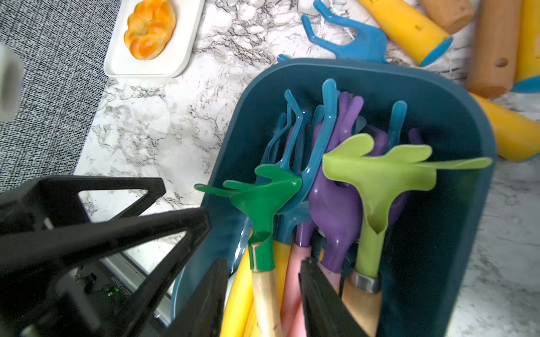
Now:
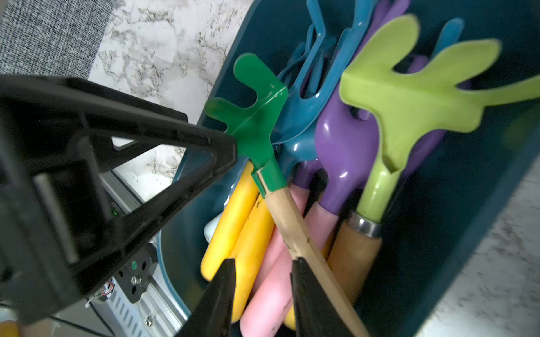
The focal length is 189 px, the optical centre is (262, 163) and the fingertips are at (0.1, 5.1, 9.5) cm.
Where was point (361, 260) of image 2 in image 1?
[368, 317]
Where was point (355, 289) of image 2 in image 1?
out of view
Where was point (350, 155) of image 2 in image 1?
[341, 218]
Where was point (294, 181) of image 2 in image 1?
[295, 241]
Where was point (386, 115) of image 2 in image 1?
[363, 183]
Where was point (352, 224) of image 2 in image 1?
[353, 281]
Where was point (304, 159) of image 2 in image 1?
[301, 221]
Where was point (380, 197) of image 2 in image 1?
[372, 254]
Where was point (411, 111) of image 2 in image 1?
[383, 179]
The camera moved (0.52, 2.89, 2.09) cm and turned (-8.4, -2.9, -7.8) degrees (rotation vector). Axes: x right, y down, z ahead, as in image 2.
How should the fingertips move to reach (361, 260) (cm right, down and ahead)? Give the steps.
In image 1: (368, 317)
Lens distortion: small, but non-square pixels can throw off triangulation
Depth ≈ 11.0 cm
Right of the camera ≈ 5.8 cm
Down from the camera ≈ 5.3 cm
Offset = (right, down, depth) − fingertips = (5.8, 5.3, 11.0) − (0.1, 5.1, 9.5) = (5.7, 0.2, 1.5) cm
Between the fingers? no
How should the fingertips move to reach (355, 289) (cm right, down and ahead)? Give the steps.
In image 1: out of view, so can't triangulate
Depth ≈ 11.2 cm
Right of the camera ≈ 5.5 cm
Down from the camera ≈ 7.0 cm
Offset = (right, down, depth) − fingertips = (5.5, 7.0, 11.2) − (0.1, 5.1, 9.5) = (5.4, 1.9, 1.7) cm
Between the fingers? no
